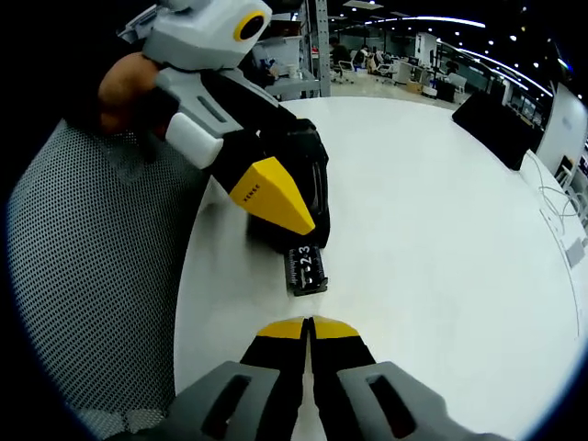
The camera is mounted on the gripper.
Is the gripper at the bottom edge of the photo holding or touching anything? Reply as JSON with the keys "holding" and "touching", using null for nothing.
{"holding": null, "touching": null}
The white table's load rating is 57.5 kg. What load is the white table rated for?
57.5 kg
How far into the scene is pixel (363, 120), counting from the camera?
roughly 307 mm
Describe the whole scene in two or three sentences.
A white table with a rounded edge fills most of the view, with a grey mesh surface to its left and a large, brightly lit office in the background. A grey, black and yellow gripper device reaches in from the upper left, with a small black object with white markings at its tip. Another pair of black and yellow gripper fingers points in from the bottom edge.
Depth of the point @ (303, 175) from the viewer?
roughly 118 mm
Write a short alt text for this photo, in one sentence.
Two black and yellow grippers over a white table in an office, one with a small black object at its tip.
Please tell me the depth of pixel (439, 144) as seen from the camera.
roughly 259 mm
